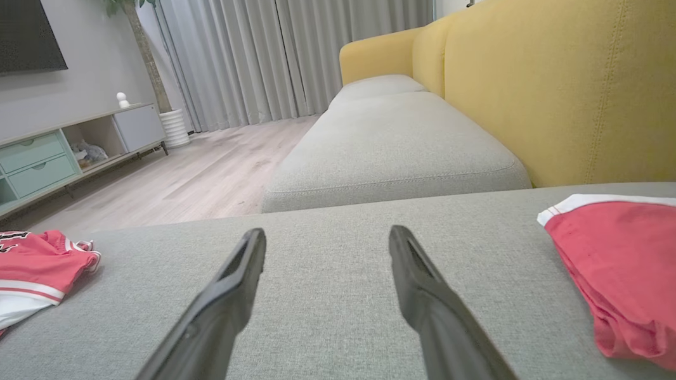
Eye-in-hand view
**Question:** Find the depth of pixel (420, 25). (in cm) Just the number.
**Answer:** 337

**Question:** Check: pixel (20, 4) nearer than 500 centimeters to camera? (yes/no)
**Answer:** yes

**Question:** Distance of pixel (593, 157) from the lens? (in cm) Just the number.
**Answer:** 53

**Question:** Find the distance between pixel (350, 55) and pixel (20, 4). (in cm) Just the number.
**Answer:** 245

